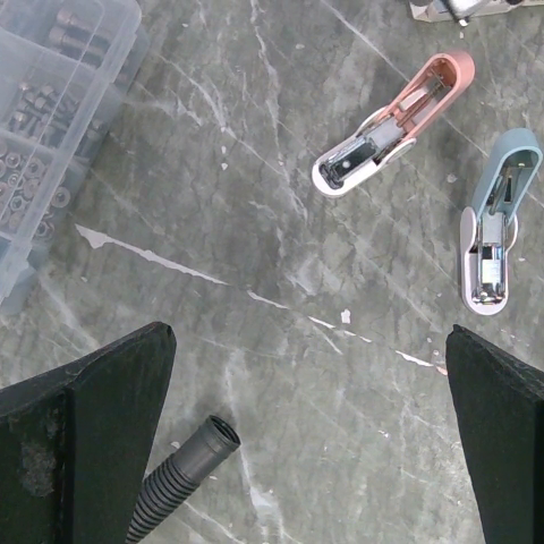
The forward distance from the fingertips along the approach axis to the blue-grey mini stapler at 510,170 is 12.7 centimeters.
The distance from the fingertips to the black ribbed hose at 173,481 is 17.3 centimeters.
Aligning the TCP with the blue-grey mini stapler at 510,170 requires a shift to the right.
